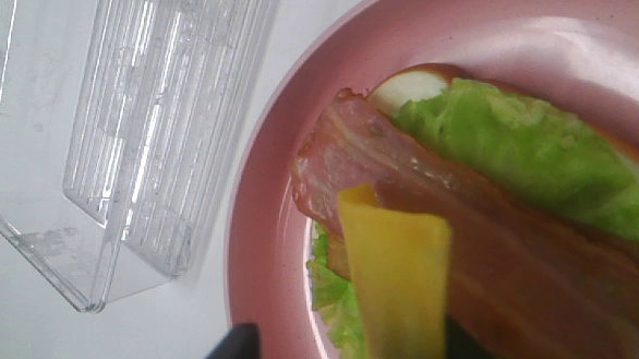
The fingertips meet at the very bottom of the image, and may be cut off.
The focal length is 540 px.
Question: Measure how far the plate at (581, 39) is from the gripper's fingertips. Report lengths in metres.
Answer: 0.121 m

